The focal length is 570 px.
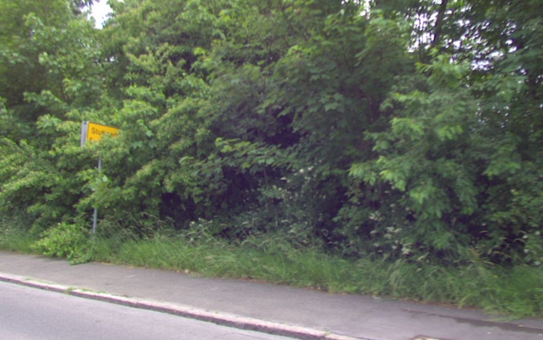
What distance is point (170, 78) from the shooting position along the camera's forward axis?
12.3m

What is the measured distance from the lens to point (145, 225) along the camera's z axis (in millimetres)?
12416

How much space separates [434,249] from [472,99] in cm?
209

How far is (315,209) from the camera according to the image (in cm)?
976

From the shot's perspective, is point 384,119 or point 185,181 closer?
point 384,119

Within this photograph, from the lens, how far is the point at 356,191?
8926 millimetres

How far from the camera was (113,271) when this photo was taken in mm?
10394

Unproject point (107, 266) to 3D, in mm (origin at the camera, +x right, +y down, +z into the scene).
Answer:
(-3284, 1867, 11277)

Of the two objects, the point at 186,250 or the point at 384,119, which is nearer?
the point at 384,119

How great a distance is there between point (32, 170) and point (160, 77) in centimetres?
408

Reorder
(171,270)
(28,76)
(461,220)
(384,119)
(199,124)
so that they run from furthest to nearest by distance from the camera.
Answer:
(28,76)
(199,124)
(171,270)
(384,119)
(461,220)

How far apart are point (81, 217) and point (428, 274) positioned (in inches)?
346

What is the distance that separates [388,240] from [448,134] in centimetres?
217

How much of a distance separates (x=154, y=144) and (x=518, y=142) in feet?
24.8

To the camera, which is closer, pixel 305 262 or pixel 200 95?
pixel 305 262

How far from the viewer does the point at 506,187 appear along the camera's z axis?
7558 mm

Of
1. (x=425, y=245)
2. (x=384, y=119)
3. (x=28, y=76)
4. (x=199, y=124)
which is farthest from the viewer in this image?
(x=28, y=76)

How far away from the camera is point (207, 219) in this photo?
470 inches

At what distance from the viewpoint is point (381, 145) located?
8.72 m

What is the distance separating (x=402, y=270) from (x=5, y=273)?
789 centimetres

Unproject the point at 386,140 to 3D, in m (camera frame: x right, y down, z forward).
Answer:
(1.64, -0.40, 8.10)

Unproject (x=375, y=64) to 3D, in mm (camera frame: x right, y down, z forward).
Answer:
(1447, -1430, 7963)

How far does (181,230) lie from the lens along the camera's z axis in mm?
11866
